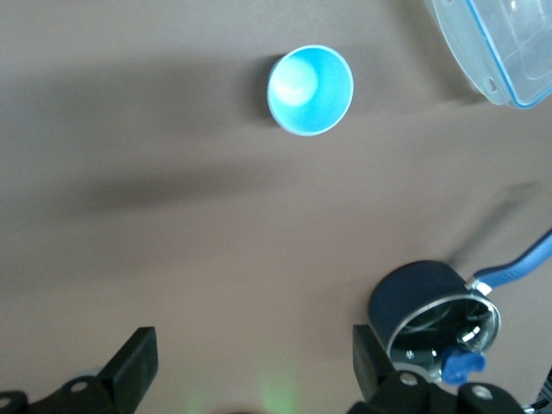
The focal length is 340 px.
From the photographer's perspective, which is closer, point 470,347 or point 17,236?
point 17,236

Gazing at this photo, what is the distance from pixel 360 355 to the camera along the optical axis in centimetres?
13.4

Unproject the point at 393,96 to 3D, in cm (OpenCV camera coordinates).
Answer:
(13.7, -13.3, 39.3)

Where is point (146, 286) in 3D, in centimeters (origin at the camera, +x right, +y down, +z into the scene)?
(-18.2, 10.8, 45.9)

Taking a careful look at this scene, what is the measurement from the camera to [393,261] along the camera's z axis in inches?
19.84

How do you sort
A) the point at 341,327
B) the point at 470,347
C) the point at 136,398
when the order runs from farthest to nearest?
1. the point at 341,327
2. the point at 470,347
3. the point at 136,398

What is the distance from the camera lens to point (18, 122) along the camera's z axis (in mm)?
346

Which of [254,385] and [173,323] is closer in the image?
[173,323]

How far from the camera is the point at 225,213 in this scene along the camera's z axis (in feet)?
1.402

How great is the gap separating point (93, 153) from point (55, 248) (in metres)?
0.140

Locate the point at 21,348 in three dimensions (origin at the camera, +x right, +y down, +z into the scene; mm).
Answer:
(-368, 202, 474)

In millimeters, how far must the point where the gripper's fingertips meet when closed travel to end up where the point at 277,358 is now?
443

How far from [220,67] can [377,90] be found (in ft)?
0.592

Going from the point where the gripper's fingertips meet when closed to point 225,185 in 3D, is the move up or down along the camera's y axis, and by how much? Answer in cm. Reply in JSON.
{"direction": "up", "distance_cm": 8.8}

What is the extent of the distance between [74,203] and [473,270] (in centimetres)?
58.5

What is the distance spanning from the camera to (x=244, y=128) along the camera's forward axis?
384 mm

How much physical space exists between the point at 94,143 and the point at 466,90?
43.9cm

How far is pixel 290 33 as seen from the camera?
13.72 inches

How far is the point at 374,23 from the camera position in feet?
1.168

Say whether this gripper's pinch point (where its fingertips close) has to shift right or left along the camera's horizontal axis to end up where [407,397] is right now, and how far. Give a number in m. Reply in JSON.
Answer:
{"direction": "right", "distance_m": 0.048}

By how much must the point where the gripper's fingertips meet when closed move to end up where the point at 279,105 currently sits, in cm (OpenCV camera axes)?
(1.2, -17.2, 20.2)

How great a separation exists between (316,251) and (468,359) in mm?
237

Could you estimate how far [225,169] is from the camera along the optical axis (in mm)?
402

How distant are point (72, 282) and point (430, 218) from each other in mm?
502

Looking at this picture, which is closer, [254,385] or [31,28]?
[31,28]

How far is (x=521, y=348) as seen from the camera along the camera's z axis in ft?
2.134

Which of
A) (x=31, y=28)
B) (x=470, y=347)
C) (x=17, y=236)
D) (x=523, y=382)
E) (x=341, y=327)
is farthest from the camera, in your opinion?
(x=523, y=382)
